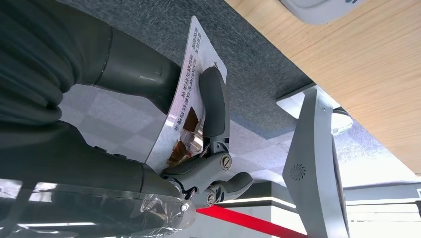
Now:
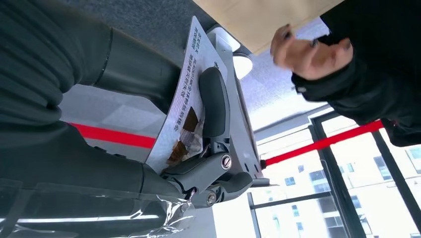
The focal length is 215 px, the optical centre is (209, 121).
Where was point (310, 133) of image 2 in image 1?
[417, 209]
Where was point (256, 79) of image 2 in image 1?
[353, 138]
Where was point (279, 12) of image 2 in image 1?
out of view
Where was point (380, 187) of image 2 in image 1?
out of view
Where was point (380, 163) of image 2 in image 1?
out of view
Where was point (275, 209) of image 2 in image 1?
out of view
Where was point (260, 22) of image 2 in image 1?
out of view
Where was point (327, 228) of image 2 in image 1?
out of view
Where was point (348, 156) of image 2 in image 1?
out of view
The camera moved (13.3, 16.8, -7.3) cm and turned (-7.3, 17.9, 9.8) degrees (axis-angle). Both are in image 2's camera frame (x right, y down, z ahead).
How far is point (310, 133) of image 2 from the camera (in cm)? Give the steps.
Match in image 1: (417, 209)
Lens distortion: small
With the camera's turn undone = (417, 209) rotated by (7.3, -17.9, -9.8) degrees = (318, 141)
Shift in x = 318 − 310 = 8 px, too small to triangulate
Depth ≈ 368.7 cm
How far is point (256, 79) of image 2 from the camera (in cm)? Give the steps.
Match in image 1: (353, 138)
Lens distortion: small
With the camera's turn undone = (353, 138) rotated by (7.3, -17.9, -9.8) degrees = (269, 94)
Shift in y = 94 − 79 = 15 px
Pixels from centre = 94 − 121 = -27 px
Depth = (focal length × move down − pixels from centre × move ahead) / shift = (215 × 16.8 − (-27) × (-7.3)) / 15 = (3612 − 197.1) / 15 = 3414.9 / 15 = 227.7 cm
